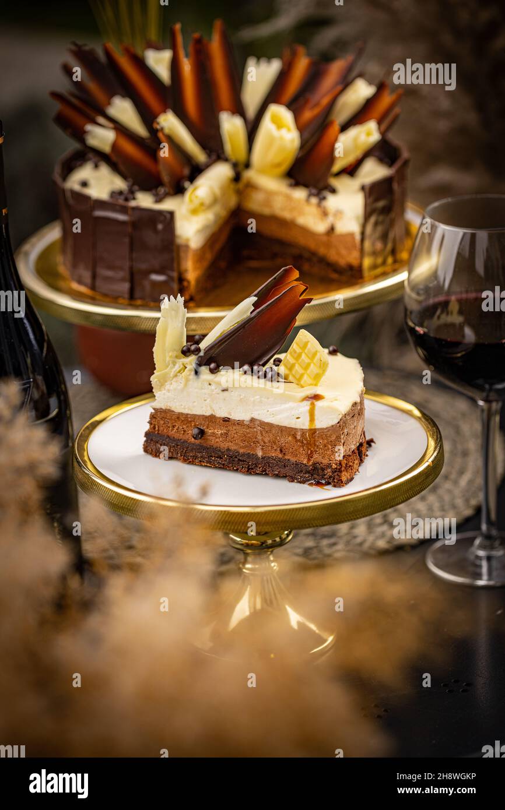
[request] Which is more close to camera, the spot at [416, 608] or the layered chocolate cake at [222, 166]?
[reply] Of the spot at [416, 608] and the layered chocolate cake at [222, 166], the camera is closer to the spot at [416, 608].
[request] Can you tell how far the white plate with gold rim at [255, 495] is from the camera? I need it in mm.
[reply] From where the picture was taken, the white plate with gold rim at [255, 495] is about 874 millimeters away.
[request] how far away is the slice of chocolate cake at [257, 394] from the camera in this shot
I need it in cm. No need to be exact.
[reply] The slice of chocolate cake at [257, 394] has a depth from the camera of 88 centimeters.
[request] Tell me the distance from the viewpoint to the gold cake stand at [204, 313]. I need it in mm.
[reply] In camera coordinates, the gold cake stand at [204, 313] has a depth of 1046 millimeters.
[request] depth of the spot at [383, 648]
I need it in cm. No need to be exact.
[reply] The spot at [383, 648] sits 96 centimeters from the camera.
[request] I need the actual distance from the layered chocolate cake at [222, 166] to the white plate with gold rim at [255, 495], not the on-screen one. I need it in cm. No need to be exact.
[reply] The Euclidean distance from the layered chocolate cake at [222, 166] to the white plate with gold rim at [255, 495] measures 36 centimeters.
